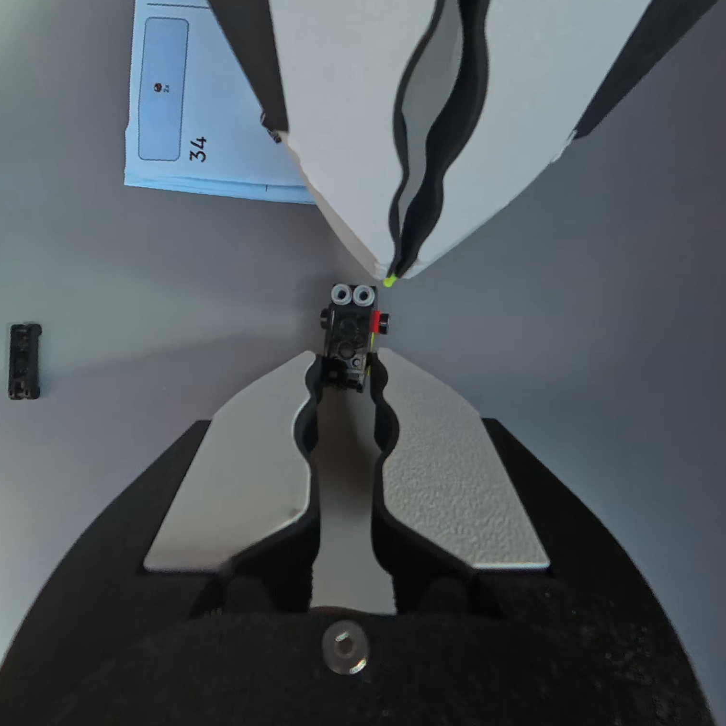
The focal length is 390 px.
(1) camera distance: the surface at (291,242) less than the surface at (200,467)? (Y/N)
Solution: N
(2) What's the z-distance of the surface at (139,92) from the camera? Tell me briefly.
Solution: About 15.3 cm.
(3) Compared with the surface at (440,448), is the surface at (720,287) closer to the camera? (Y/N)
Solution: N
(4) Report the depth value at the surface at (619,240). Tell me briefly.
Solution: Looks like 16.9 cm.
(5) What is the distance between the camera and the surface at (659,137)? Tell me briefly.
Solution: 17.6 cm from the camera.
